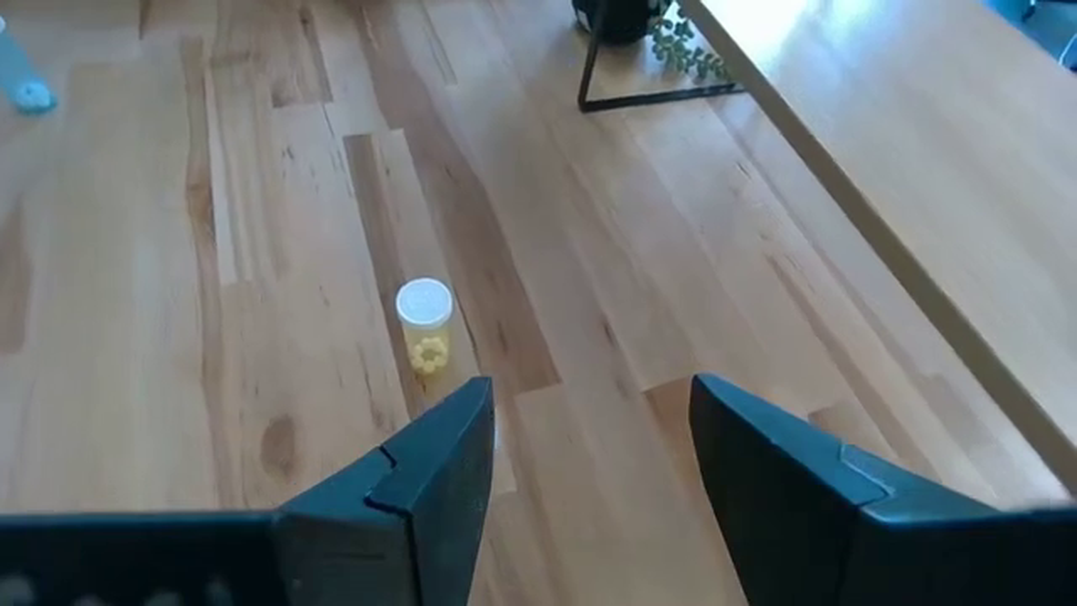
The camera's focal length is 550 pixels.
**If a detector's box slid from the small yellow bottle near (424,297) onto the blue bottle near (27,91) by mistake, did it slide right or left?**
left

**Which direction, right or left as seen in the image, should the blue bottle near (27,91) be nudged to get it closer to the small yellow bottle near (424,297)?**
right

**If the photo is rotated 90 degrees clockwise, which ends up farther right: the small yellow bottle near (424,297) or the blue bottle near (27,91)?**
the blue bottle

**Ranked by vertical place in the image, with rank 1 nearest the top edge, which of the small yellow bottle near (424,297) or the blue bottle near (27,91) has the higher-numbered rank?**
the small yellow bottle

